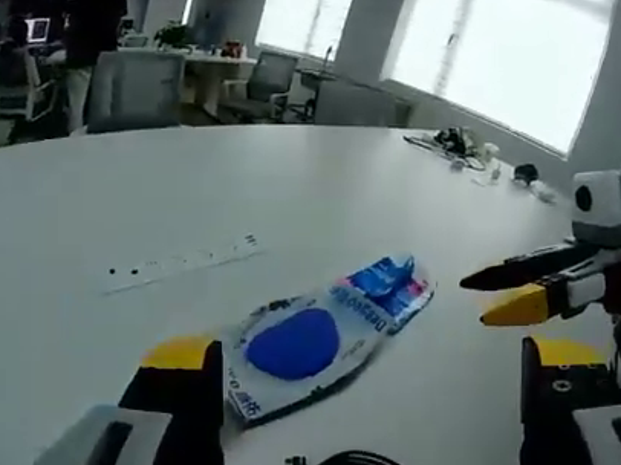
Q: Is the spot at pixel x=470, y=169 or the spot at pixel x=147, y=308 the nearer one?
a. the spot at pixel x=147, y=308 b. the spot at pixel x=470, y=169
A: a
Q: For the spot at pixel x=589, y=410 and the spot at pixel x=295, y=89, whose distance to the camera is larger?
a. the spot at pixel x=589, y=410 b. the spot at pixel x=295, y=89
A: b
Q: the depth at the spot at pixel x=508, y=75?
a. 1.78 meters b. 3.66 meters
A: a
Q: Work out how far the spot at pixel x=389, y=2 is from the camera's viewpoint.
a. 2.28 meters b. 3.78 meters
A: a
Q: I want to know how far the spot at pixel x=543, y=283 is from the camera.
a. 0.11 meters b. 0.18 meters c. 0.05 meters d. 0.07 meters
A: b
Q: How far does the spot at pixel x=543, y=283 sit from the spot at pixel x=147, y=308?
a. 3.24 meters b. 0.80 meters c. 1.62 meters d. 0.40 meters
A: d
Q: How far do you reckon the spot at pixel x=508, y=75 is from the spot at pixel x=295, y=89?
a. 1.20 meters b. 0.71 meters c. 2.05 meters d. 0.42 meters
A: c
